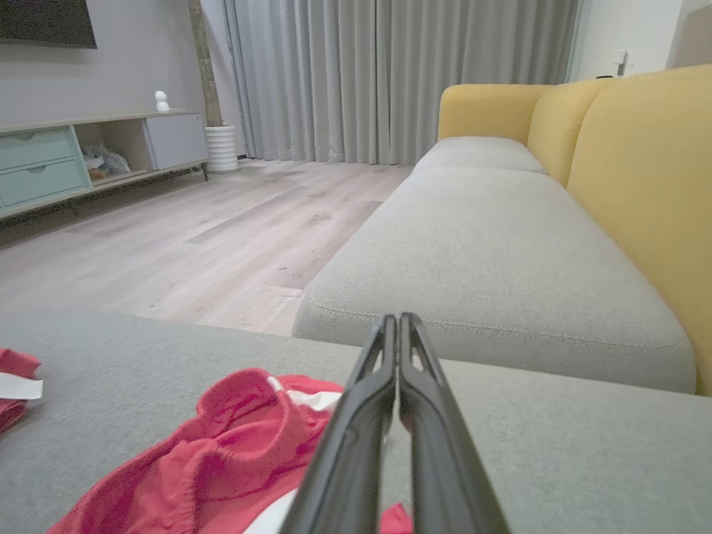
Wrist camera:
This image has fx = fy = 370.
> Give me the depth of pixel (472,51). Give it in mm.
3072 millimetres
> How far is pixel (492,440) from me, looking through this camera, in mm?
244 millimetres
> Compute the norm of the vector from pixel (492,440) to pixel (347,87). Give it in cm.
367.6 centimetres
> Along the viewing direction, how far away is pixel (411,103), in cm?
337.0 centimetres
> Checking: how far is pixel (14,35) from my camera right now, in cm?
196.2 centimetres
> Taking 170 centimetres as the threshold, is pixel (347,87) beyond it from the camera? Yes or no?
yes
